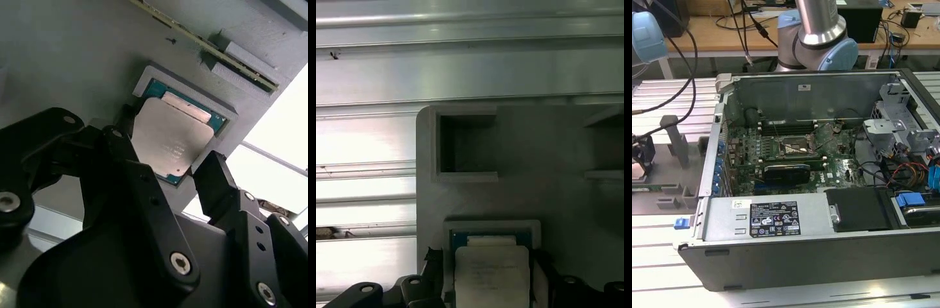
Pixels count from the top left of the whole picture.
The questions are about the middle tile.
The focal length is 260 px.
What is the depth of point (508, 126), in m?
0.166
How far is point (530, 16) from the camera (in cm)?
17.5
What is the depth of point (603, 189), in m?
0.164
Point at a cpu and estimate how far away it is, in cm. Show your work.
Pixel: (492, 277)
Edge pixels: (454, 273), (530, 273)
Size in the image = 530 - 454 = 76 px
True size ~ 4.3 cm
Depth = focal length * true size / size in the image = 260 * 4.3 / 76 = 14.7 cm
